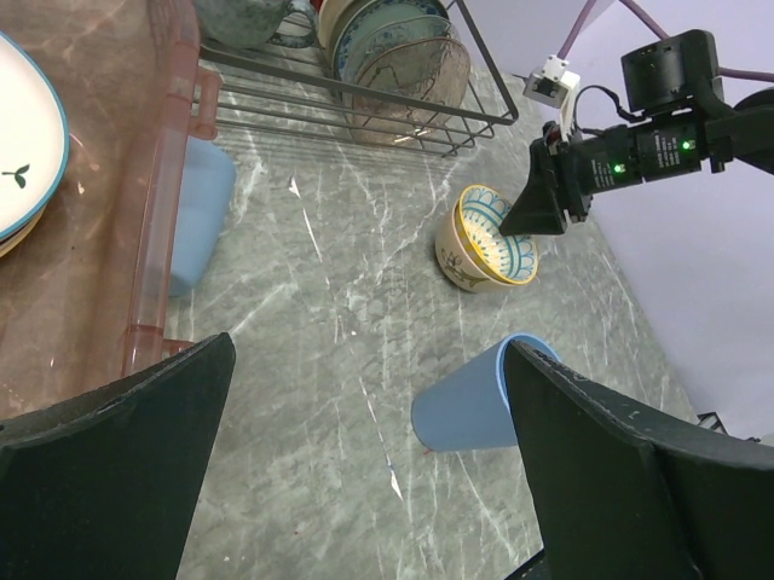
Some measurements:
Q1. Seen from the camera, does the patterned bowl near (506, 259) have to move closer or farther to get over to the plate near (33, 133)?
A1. closer

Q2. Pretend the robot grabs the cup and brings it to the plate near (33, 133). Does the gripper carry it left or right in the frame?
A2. left

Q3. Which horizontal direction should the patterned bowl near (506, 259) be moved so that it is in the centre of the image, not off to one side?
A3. left

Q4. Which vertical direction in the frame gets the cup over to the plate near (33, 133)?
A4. down

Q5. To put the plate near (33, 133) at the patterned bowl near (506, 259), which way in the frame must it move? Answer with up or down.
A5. down

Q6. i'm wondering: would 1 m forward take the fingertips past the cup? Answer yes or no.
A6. yes

